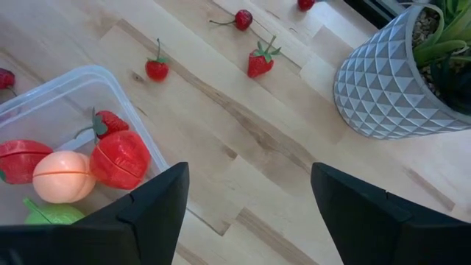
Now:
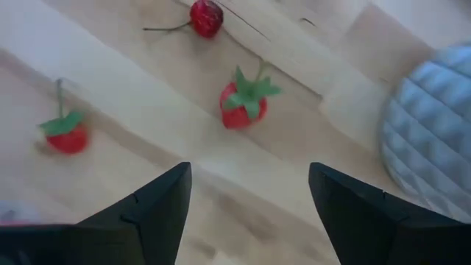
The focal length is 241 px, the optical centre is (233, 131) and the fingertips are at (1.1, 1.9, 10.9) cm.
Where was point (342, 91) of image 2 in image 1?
[312, 66]
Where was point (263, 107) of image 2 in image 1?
[272, 63]
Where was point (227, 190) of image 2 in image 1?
[246, 115]
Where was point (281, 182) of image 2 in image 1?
[279, 113]
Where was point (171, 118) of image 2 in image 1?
[217, 68]
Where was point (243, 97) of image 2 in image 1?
[262, 53]
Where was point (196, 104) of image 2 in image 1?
[232, 62]
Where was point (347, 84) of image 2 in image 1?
[314, 63]
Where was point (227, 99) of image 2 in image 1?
[253, 53]
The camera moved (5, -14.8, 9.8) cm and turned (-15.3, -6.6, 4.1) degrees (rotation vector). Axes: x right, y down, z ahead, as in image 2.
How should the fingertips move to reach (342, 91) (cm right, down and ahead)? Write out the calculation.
Same point in image 1: (312, 66)
Lens distortion: small
Without the rotation = (312, 66) rotated by (15.3, 6.6, -4.1) degrees = (348, -24)
Parallax in y = -24 - 91 = -115 px
Pixels from centre = -24 - 131 = -155 px
Depth = (focal length * move down - pixels from centre * move ahead) / parallax = (241 * (-14.8) - (-155) * 9.8) / (-115) = (-3566.8 - (-1519)) / (-115) = -2047.8 / (-115) = 17.8 cm
Right of the camera = (x - centre x) * depth / focal length = (342 - 233) * 17.8 / 241 = 8.1 cm
Down from the camera = (y - centre y) * depth / focal length = (91 - 131) * 17.8 / 241 = -3.0 cm
From the fingertips = (right, down, depth) - fingertips = (8.1, -3.0, 17.8) - (1.1, 1.9, 10.9) = (7.0, -4.9, 6.9) cm
If I closed now, would that point be between the fingertips? no
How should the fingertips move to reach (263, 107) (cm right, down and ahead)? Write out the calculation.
Same point in image 1: (272, 63)
Lens distortion: small
Without the rotation = (272, 63) rotated by (15.3, 6.6, -4.1) degrees = (300, -22)
Parallax in y = -22 - 107 = -129 px
Pixels from centre = -22 - 131 = -153 px
Depth = (focal length * move down - pixels from centre * move ahead) / parallax = (241 * (-14.8) - (-153) * 9.8) / (-129) = (-3566.8 - (-1499.4)) / (-129) = -2067.4 / (-129) = 16.0 cm
Right of the camera = (x - centre x) * depth / focal length = (263 - 233) * 16.0 / 241 = 2.0 cm
Down from the camera = (y - centre y) * depth / focal length = (107 - 131) * 16.0 / 241 = -1.6 cm
From the fingertips = (right, down, depth) - fingertips = (2.0, -1.6, 16.0) - (1.1, 1.9, 10.9) = (0.9, -3.5, 5.1) cm
If I closed now, would that point be between the fingertips? no
